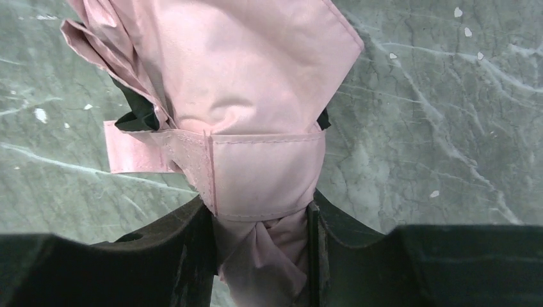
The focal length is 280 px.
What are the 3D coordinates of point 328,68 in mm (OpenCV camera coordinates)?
(15, -25, 83)

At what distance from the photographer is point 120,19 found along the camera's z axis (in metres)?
0.086

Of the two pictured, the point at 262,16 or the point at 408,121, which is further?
the point at 408,121

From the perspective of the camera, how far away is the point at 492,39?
13.4 centimetres

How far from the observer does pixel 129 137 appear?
0.155m

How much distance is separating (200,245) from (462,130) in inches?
5.53

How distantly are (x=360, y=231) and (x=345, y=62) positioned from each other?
0.163ft

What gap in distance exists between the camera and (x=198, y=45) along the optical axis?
79mm

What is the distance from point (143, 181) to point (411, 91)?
0.512ft

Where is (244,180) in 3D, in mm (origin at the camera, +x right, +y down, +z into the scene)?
(-11, 9, 92)

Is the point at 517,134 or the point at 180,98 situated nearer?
the point at 180,98

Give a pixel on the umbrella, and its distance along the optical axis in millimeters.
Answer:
(244,96), 84 millimeters

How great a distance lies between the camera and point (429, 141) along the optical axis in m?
0.147

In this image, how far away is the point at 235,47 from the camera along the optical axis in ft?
0.260

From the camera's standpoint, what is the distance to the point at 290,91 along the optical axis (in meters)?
0.086

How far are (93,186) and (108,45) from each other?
0.111 meters

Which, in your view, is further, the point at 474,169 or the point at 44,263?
the point at 474,169

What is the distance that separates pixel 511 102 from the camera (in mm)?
140
